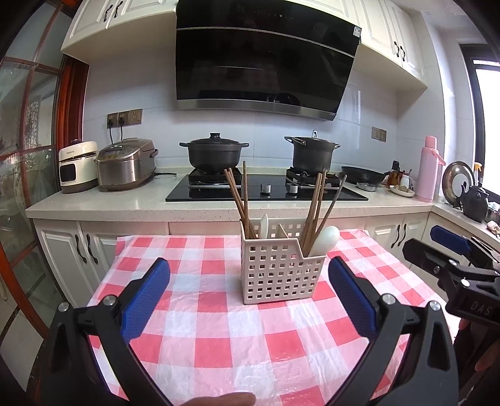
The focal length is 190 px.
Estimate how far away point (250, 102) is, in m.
0.906
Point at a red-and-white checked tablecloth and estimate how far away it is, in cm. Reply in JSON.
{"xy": [219, 337], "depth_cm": 25.5}
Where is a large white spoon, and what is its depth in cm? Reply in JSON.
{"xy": [325, 240], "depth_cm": 30.6}
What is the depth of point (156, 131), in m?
0.966
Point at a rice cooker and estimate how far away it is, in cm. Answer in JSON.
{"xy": [125, 169], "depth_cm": 66.7}
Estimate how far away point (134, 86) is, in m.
0.838
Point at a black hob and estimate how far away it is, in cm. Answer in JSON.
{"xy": [266, 190], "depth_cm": 67.1}
